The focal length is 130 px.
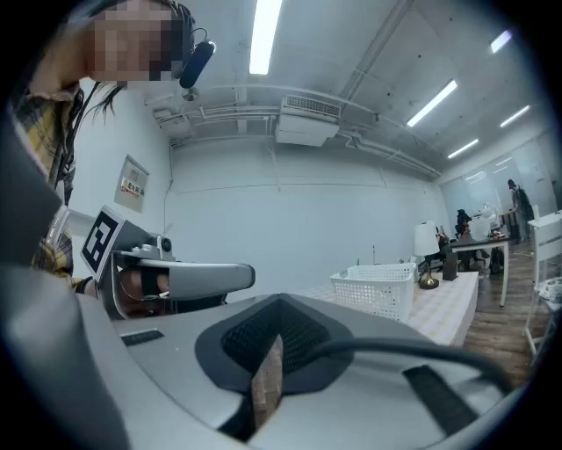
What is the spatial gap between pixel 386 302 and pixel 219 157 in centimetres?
247.6

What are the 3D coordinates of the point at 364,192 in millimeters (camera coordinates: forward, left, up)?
(2328, -1660, 631)

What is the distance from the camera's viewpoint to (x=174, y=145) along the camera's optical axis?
1637 mm

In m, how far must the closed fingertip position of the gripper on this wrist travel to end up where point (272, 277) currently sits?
1.755

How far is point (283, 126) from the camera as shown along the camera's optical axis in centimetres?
166.1

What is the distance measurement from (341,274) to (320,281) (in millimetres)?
1366

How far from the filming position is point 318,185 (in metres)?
2.143

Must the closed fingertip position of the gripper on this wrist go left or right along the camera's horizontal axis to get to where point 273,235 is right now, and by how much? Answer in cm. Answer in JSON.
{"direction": "left", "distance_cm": 10.0}

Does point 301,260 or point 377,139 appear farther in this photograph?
point 377,139

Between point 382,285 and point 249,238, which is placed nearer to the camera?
point 382,285

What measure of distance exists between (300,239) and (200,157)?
207.2cm

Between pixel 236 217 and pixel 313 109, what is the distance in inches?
72.84

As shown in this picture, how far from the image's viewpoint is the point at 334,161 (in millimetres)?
2334

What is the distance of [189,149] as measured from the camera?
1.809m

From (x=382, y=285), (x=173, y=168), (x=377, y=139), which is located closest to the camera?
(x=382, y=285)

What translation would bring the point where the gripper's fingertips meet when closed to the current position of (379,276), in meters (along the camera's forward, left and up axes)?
(0.470, -0.528, -0.220)

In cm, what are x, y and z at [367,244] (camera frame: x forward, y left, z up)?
(210.7, -154.5, -35.9)

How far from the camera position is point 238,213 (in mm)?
1807

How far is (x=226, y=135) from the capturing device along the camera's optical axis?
1.882 meters

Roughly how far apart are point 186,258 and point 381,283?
2.038 meters

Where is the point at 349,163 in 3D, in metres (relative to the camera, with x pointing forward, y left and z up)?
(2.411, -1.422, 1.258)

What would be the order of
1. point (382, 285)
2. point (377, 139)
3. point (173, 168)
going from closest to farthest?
point (382, 285) → point (173, 168) → point (377, 139)

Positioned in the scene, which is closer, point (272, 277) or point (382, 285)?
point (382, 285)

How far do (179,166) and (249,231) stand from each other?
1605 millimetres

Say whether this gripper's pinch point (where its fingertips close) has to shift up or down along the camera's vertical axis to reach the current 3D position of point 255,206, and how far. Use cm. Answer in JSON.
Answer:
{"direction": "up", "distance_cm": 32.2}

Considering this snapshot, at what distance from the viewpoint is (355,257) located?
79.12 inches

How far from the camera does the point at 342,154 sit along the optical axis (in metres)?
2.427
